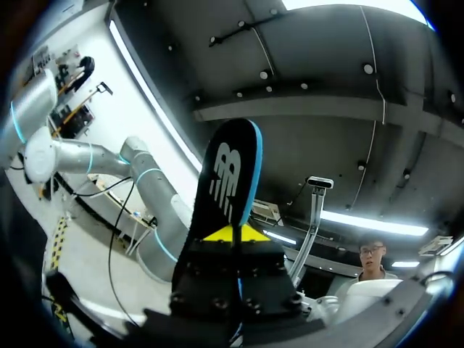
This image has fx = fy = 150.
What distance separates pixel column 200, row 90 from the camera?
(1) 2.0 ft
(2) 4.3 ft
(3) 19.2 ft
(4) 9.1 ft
4

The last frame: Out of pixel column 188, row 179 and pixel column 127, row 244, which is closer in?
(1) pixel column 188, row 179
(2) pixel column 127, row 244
2

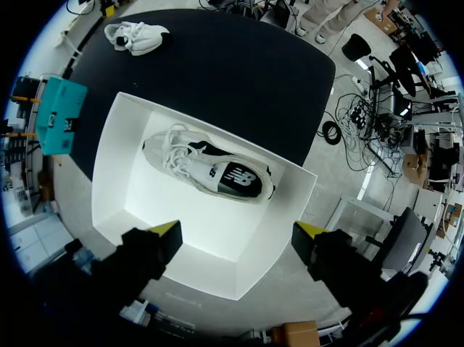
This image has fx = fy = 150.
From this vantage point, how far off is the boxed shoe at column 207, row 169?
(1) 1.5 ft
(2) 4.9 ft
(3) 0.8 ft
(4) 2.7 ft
3

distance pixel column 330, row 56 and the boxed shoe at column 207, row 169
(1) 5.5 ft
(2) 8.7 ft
1

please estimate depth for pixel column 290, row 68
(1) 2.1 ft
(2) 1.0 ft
2

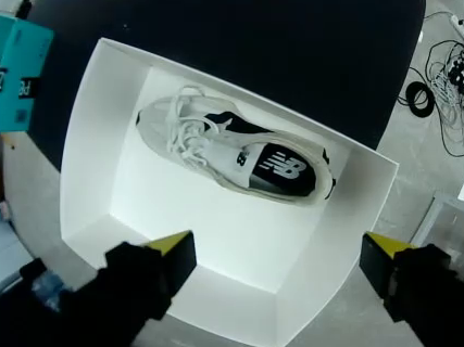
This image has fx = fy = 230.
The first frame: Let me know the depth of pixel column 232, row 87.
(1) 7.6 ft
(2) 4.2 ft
1

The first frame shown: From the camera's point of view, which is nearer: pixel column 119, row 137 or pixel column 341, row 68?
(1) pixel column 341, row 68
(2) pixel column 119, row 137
1

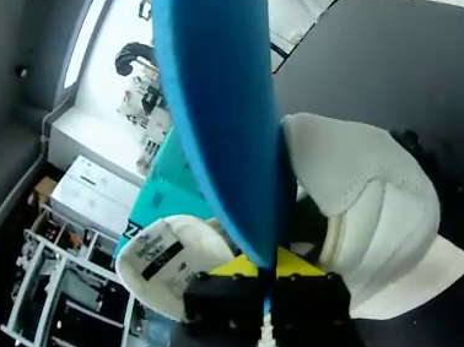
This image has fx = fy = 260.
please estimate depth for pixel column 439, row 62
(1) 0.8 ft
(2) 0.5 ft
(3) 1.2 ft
2

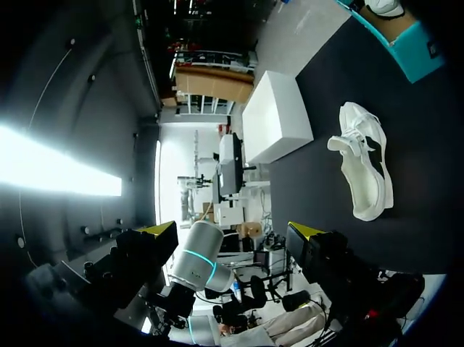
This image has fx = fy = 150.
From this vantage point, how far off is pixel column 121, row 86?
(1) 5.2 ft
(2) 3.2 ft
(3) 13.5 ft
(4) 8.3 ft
4

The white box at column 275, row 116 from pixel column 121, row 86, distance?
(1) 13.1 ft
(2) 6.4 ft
1

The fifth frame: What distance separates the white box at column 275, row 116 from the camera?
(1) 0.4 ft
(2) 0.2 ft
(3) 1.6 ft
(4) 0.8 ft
3

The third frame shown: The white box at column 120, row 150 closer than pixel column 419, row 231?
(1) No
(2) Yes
2

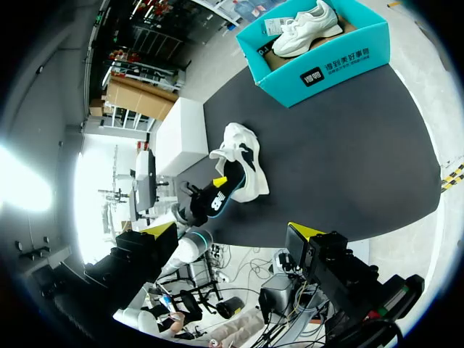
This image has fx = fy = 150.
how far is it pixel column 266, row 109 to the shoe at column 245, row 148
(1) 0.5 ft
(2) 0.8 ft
1

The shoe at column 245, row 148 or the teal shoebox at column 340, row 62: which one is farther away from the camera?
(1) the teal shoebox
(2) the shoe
2

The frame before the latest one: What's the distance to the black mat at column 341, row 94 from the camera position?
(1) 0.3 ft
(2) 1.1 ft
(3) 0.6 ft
2

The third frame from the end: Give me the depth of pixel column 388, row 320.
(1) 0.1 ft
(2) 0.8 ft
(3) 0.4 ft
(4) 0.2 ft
3

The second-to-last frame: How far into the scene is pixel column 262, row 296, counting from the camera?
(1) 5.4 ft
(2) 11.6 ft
1

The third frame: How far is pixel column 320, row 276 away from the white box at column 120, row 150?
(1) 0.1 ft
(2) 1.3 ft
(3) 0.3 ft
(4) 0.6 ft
2

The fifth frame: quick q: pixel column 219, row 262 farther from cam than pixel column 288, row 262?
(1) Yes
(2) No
1

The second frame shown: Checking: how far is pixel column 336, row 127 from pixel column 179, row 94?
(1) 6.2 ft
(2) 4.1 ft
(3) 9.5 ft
2

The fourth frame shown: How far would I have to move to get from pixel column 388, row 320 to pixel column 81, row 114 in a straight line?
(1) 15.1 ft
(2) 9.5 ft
1

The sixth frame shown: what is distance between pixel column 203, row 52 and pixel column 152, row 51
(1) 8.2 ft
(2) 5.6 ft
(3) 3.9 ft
2

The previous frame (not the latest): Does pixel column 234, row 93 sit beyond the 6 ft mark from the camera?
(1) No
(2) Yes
2

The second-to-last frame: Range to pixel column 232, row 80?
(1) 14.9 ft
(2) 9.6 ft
2

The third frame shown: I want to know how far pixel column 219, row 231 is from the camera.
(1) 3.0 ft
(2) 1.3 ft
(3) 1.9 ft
2

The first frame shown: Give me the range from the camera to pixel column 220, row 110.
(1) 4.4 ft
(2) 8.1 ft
2

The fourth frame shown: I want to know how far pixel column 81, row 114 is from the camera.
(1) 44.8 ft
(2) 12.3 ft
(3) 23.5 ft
2

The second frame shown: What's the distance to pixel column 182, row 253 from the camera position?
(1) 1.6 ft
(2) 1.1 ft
2

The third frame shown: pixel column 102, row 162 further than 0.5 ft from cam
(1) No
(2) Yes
2

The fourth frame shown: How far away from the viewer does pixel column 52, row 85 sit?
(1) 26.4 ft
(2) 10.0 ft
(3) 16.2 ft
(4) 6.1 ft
2

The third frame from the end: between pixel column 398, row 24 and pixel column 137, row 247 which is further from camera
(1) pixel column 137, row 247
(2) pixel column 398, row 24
2

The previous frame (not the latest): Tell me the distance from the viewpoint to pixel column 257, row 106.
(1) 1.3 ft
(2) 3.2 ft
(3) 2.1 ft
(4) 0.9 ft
3

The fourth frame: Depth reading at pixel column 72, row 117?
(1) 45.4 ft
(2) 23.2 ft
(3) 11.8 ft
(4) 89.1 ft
3

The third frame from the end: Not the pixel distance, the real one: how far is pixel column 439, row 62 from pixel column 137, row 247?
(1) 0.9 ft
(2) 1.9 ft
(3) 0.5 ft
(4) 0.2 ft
1

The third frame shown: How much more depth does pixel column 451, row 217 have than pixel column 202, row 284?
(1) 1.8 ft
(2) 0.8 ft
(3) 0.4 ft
1

